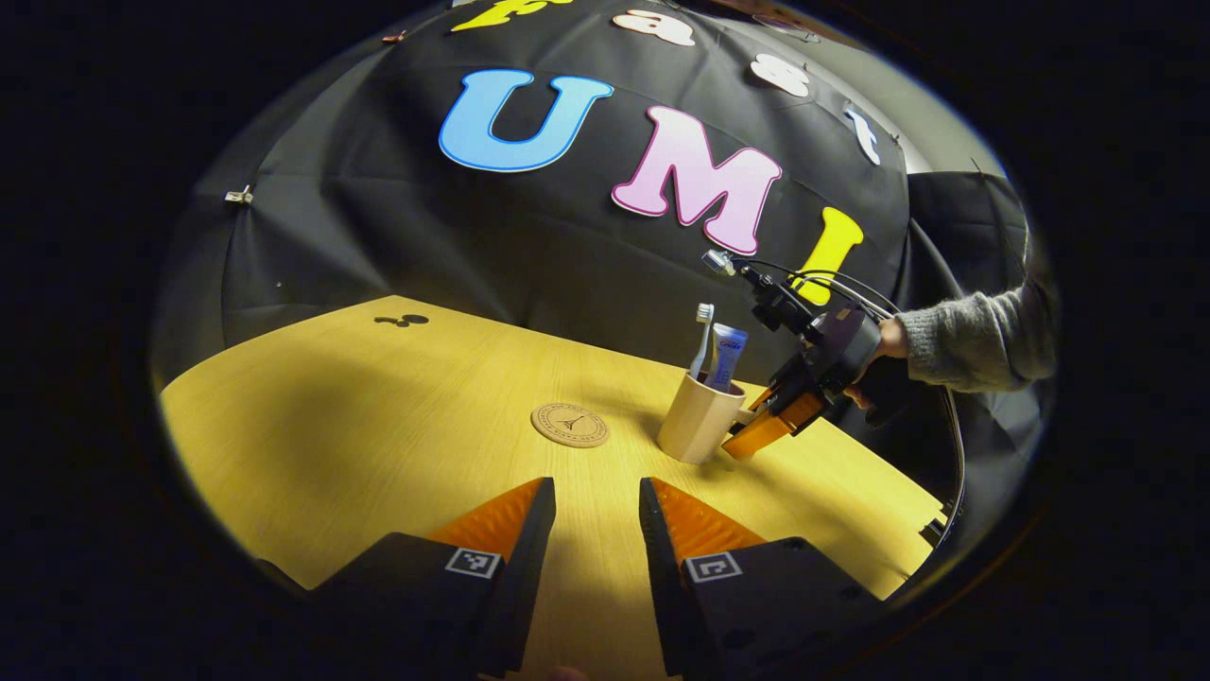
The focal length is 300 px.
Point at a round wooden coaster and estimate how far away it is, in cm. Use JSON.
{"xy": [569, 424], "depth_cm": 33.7}
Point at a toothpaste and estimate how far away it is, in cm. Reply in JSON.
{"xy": [729, 337], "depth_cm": 31.4}
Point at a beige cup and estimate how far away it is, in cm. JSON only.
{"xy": [703, 412], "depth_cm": 31.2}
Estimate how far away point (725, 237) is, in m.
0.579
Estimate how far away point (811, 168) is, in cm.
50.6
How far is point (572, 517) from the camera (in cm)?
20.1
